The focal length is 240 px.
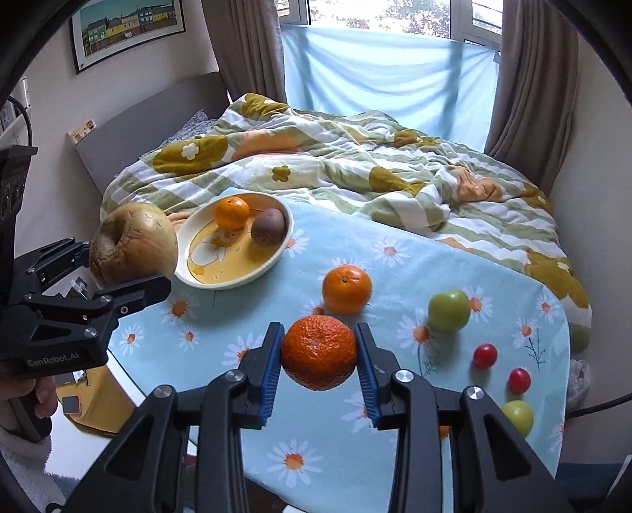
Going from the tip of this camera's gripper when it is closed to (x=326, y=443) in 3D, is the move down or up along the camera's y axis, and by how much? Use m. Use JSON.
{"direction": "down", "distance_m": 0.140}

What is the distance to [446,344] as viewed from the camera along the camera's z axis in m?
0.25

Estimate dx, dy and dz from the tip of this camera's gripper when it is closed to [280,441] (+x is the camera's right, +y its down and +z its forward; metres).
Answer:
(-0.039, 0.141, 0.073)

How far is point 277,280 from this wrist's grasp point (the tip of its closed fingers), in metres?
0.21

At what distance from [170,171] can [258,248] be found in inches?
30.84

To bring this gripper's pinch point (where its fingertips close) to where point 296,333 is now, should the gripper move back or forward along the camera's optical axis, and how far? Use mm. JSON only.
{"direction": "back", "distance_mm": 24}

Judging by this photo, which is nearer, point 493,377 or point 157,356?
point 493,377

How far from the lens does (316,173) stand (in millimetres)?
762

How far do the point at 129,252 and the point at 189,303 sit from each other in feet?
0.72

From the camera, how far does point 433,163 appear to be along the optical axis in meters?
0.81

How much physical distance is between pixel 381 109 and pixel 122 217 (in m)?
1.55

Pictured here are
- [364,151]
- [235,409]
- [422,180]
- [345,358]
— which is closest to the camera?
[235,409]

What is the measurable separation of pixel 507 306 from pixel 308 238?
12.80 inches

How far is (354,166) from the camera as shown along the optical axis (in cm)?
75.1

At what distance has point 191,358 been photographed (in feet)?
0.86

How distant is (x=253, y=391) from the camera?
0.07 metres

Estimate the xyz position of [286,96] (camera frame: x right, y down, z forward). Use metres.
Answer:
(-0.203, -1.187, 1.339)

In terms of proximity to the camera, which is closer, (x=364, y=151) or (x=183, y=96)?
(x=364, y=151)

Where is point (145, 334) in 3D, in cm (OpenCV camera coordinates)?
(-25.2, 9.5, 28.2)

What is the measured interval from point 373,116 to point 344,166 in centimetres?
60.4

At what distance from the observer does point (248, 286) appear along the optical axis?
12.78 inches

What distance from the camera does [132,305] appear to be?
0.11 m

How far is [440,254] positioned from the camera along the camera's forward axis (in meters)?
0.34

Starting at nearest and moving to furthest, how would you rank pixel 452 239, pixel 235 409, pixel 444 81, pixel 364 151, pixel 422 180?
pixel 235 409
pixel 452 239
pixel 422 180
pixel 364 151
pixel 444 81

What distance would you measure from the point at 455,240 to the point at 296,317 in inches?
19.57

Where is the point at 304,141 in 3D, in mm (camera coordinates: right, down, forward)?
(-48, -517, 881)

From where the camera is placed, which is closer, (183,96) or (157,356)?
(157,356)
